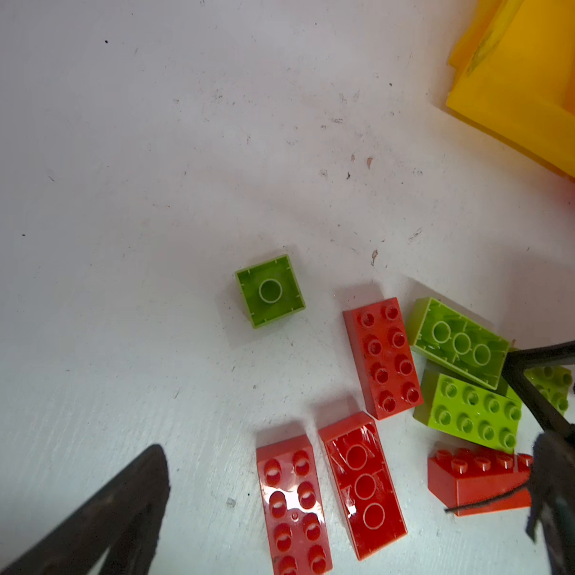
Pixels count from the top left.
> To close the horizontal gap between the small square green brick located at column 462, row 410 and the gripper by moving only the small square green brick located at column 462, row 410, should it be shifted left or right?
left
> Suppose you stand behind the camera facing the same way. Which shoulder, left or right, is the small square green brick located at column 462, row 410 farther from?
left
